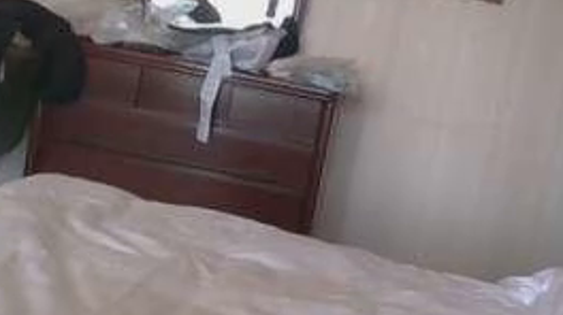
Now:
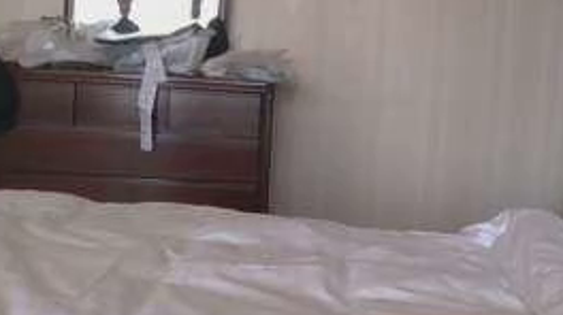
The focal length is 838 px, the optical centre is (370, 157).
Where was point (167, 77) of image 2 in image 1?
[232, 72]
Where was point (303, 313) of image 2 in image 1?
out of view
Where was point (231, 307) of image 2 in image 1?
out of view
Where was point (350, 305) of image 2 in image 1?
out of view
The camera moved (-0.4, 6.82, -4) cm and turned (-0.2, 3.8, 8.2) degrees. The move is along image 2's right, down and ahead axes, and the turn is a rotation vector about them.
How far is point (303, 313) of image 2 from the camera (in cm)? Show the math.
Match in image 1: out of view, so can't triangulate
Depth ≈ 114.9 cm
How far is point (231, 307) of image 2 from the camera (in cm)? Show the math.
Match in image 1: out of view, so can't triangulate
Depth ≈ 113.8 cm
